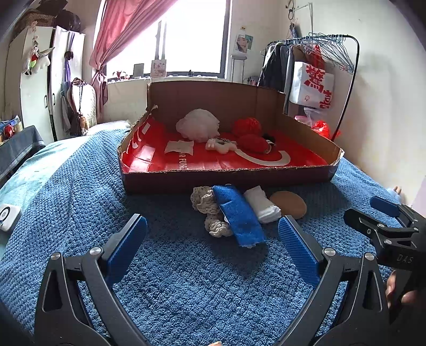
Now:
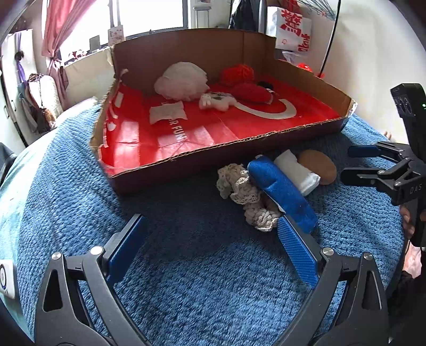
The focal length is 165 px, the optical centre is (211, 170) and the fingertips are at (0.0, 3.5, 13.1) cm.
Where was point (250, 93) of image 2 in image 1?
[252, 143]
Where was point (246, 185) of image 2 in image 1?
[209, 200]
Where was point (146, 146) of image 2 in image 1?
[155, 165]
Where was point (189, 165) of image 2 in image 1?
[178, 182]
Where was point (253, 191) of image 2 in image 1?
[214, 206]
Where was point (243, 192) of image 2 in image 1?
[206, 204]
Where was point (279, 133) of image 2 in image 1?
[249, 170]
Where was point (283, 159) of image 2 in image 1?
[252, 191]
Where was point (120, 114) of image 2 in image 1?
[144, 139]
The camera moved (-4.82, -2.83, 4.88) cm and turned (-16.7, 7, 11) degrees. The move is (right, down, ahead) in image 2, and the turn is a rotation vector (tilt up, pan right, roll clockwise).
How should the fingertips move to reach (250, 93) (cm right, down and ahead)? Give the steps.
In image 1: (252, 143)
Lens distortion: too large to triangulate
Estimated depth ≈ 26.5 cm
Right of the camera ≈ 7.0 cm
Down from the camera ≈ -13.6 cm
From the fingertips = (right, down, depth) - fingertips = (7.0, -13.6, 26.5) - (0.0, 3.5, 13.1) = (7.0, -17.1, 13.4) cm
Between the fingers? no
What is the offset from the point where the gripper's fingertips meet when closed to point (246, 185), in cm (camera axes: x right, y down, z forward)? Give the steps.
In image 1: (209, 200)
Lens distortion: small
With the camera's turn undone = (209, 200) rotated by (16.7, -7, -11) degrees = (190, 154)
Disparity in x = 190 - 246 = -56 px
Pixels from centre = 190 - 211 = -21 px
Depth = (focal length × move right - pixels from centre × move ahead) / disparity = (165 × (-4.82) - (-21) × 4.88) / (-56) = (-795.3 - (-102.48)) / (-56) = -692.82 / (-56) = 12.4 cm
Right of the camera = (x - centre x) × depth / focal length = (246 - 211) × 12.4 / 165 = 2.6 cm
Down from the camera = (y - centre y) × depth / focal length = (185 - 170) × 12.4 / 165 = 1.1 cm
From the fingertips = (right, down, depth) - fingertips = (2.6, 1.1, 12.4) - (0.0, 3.5, 13.1) = (2.6, -2.4, -0.7) cm
Between the fingers? no
